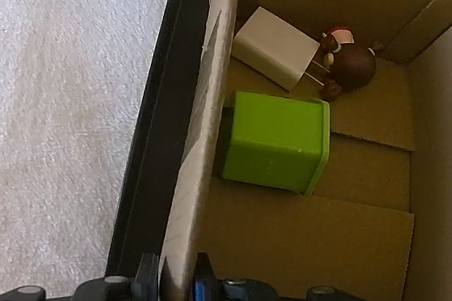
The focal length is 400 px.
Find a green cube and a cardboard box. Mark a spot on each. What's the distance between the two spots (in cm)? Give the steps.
Green cube: pixel (277, 137), depth ≈ 18.3 cm
Cardboard box: pixel (408, 221), depth ≈ 21.4 cm
Difference in the image plane ≈ 10.7 cm
Depth difference = 21.4 − 18.3 = 3.1 cm
Distance = √(difference in the image plane² + depth difference²) = √(10.7² + 3.1²) = 11.1 cm
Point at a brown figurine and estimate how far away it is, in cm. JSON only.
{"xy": [345, 66], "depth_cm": 21.9}
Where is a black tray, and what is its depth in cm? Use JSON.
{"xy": [171, 75], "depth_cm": 23.8}
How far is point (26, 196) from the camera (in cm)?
21.8
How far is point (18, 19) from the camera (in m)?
0.251
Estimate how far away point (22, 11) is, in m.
0.253
